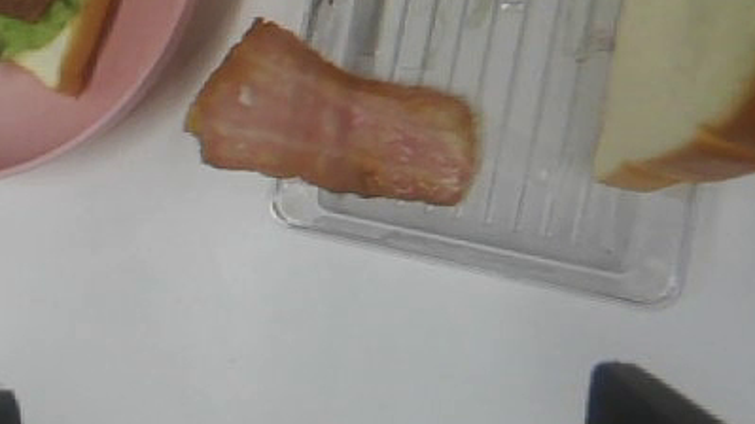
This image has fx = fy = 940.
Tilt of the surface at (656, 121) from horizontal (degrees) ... 82
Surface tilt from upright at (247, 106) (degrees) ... 50
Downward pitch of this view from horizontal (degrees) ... 83
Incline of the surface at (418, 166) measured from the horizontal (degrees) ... 17
